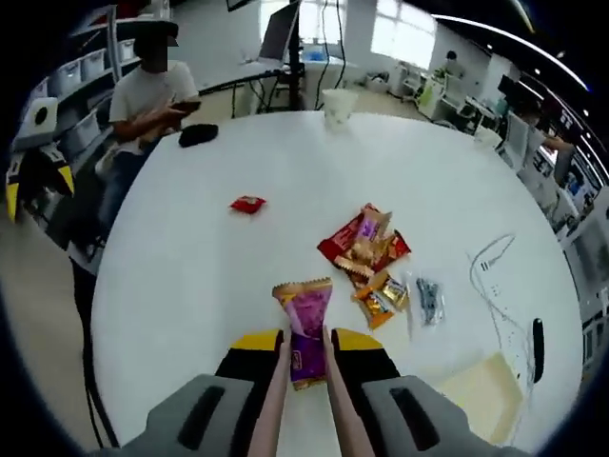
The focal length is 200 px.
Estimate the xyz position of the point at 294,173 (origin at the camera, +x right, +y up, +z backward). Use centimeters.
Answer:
(-2.0, 9.5, -30.0)

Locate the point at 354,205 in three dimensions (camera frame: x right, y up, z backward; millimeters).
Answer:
(63, 41, -266)

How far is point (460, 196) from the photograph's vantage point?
29.6cm

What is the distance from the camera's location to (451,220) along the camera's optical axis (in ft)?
0.85

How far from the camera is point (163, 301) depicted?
0.18 meters

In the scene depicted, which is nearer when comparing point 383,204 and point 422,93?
point 383,204

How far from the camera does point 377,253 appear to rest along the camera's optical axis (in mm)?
195

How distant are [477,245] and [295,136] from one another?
1.270ft

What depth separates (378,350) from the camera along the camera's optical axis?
7.5 centimetres

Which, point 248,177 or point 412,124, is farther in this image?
point 412,124

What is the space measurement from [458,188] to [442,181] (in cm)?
4.1

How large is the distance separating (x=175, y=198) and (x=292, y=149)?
222mm

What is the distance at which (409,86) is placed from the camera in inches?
109.20

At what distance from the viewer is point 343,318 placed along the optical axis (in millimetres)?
181

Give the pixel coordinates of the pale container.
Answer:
[485, 395]

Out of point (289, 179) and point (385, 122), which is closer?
point (289, 179)

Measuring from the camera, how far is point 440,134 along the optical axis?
1.517 feet

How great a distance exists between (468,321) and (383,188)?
228mm

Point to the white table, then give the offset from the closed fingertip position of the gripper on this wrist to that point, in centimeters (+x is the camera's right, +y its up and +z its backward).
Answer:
[181,268], offset (-16.2, 1.7, -7.7)
